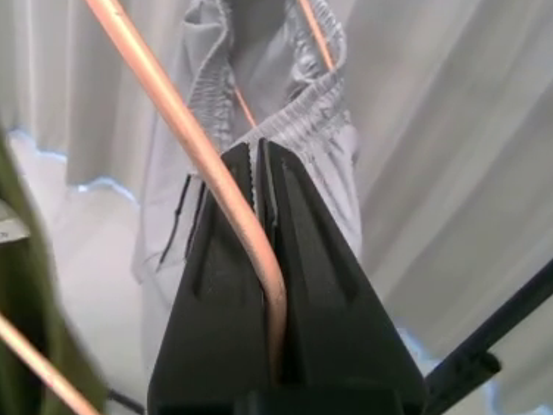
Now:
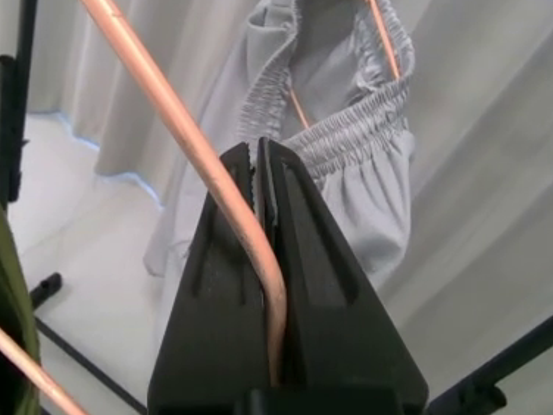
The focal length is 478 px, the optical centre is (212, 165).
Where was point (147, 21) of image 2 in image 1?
[90, 26]
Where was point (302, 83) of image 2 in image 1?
[245, 79]
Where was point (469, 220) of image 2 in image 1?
[444, 174]
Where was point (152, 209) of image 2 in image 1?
[131, 211]
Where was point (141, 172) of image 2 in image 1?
[115, 177]
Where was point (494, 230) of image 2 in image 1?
[470, 181]
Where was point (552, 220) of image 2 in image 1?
[524, 162]
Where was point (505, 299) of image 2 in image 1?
[490, 245]
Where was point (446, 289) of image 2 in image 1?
[432, 245]
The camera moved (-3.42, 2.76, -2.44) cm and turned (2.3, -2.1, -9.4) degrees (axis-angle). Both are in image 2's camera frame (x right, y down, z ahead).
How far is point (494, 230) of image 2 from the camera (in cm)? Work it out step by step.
Same point in image 1: (470, 181)
Lens distortion: small
Without the rotation = (470, 181) rotated by (-2.3, 2.1, 9.4) degrees = (486, 245)
Parallax in y = 245 - 230 = 15 px
Pixels from centre = 245 - 165 = 80 px
Depth = (focal length * move down - pixels from centre * move ahead) / parallax = (478 * 2.76 - 80 * (-2.44)) / 15 = (1319.28 - (-195.2)) / 15 = 1514.48 / 15 = 101.0 cm
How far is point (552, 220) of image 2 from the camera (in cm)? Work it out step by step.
Same point in image 1: (524, 162)
Lens distortion: too large to triangulate
Estimated depth ≈ 95.8 cm
